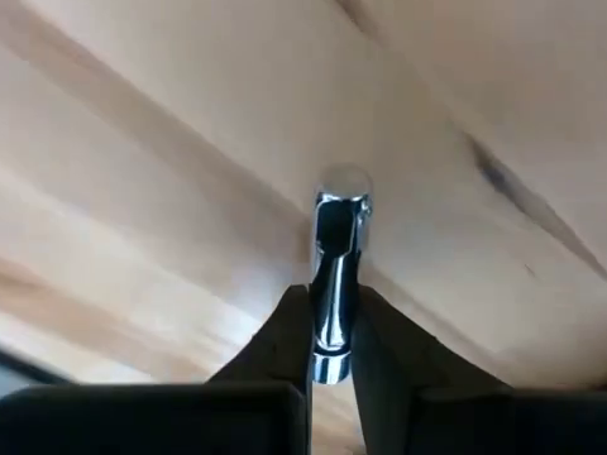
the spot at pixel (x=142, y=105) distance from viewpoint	8 centimeters
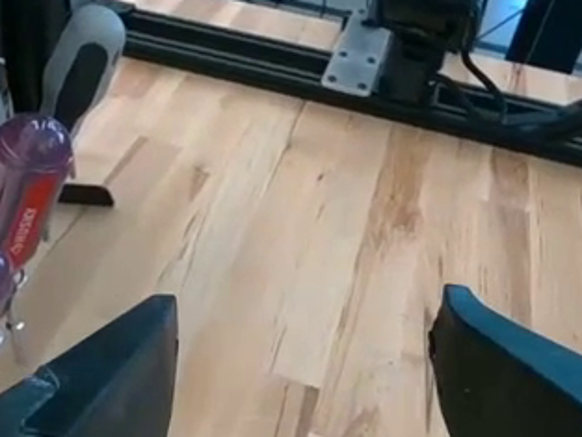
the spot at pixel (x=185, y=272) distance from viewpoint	44 centimeters
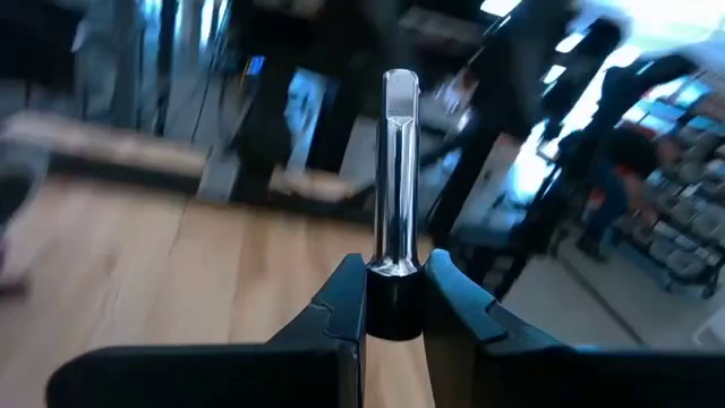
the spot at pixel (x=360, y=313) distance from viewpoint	7 centimeters
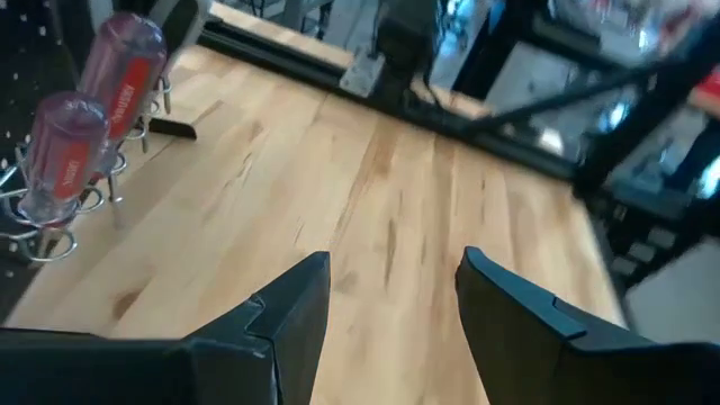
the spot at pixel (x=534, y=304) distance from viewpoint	7 centimeters
